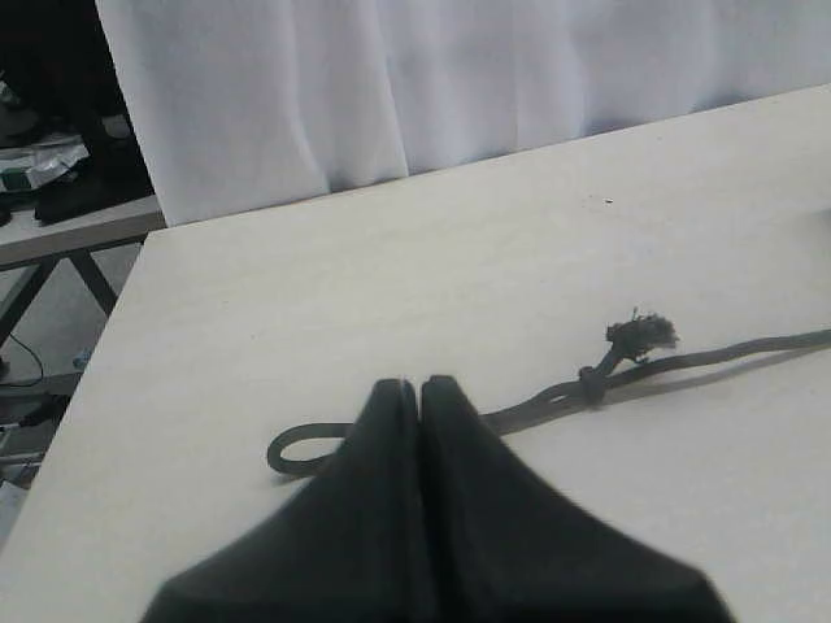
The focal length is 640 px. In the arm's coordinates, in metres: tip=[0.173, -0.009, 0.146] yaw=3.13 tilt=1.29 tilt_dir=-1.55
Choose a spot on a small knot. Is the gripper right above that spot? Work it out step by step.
Small knot: pixel (592, 382)
Spot straight below the gripper: below the picture
Error right in the picture ≈ 0.081 m
Error up in the picture ≈ 0.188 m
Picture right, in the arm's axes = (cos(yaw), sin(yaw)) = (cos(3.13), sin(3.13)) = (-1.000, 0.012)
Picture up, in the arm's axes = (-sin(yaw), cos(yaw)) = (-0.012, -1.000)
Move = error right * picture right + error up * picture up = 0.081 * (-1.000, 0.012) + 0.188 * (-0.012, -1.000) = (-0.083, -0.187) m
Goal = tip + move = (0.173, -0.009) + (-0.083, -0.187) = (0.090, -0.196) m
Distance to move = sqrt((-0.083)^2 + (-0.187)^2) = 0.205 m
Lined up (within 0.02 m)? 0.205 >= 0.02, so no
